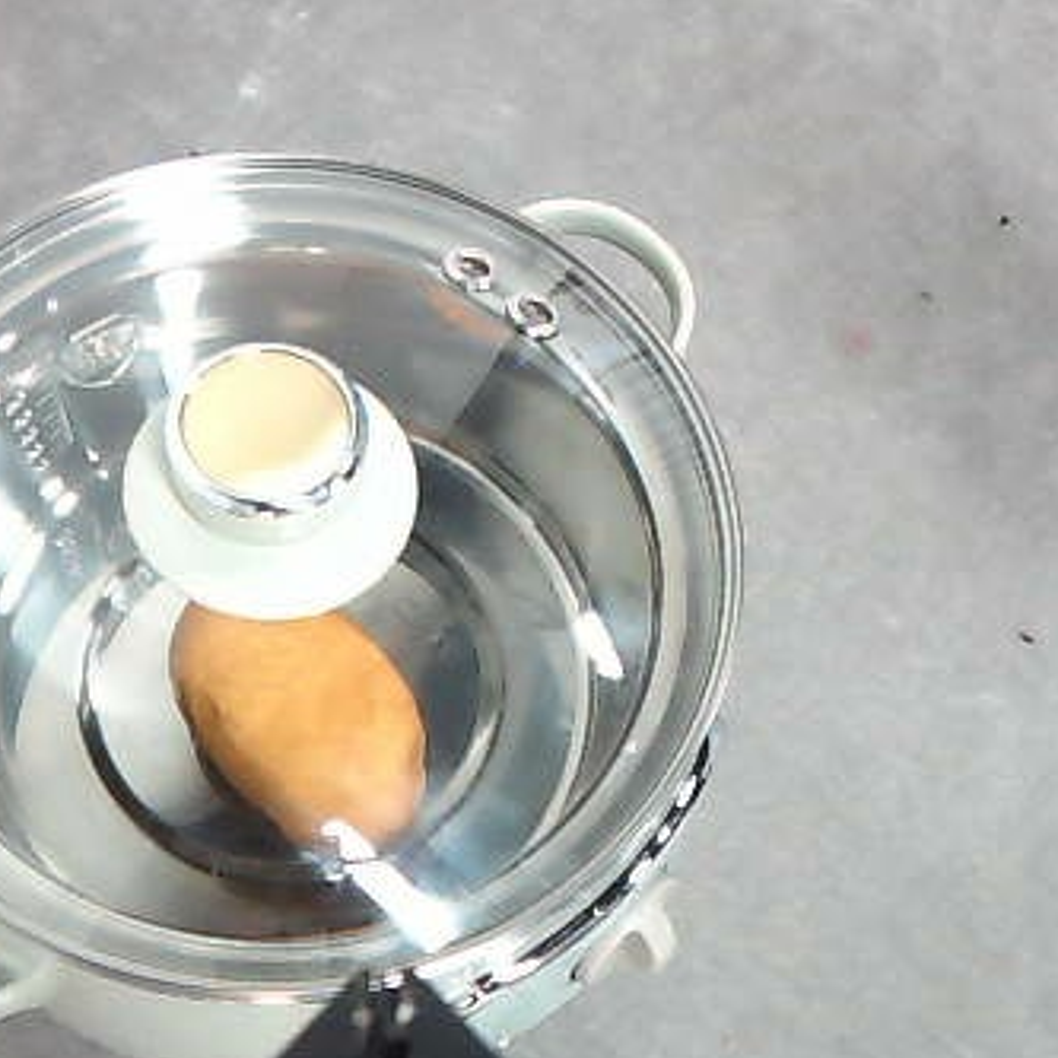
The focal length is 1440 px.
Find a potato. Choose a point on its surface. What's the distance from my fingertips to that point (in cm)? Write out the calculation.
Where the fingertips would meet: at (385, 1017), depth ≈ 13.3 cm
Potato: at (297, 725), depth ≈ 39.8 cm
Forward = object depth - fingertip depth = 39.8 - 13.3 = 26.5 cm
Right of the fingertips ≈ -2.5 cm
Down from the fingertips ≈ -2.7 cm
Total distance = √(forward² + right² + down²) = √(26.5² + (-2.5)² + (-2.7)²) = 26.8 cm
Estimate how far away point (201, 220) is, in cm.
40.9
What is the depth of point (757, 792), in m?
0.502
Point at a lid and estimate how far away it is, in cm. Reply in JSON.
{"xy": [265, 563], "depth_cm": 33.2}
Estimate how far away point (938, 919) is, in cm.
48.7
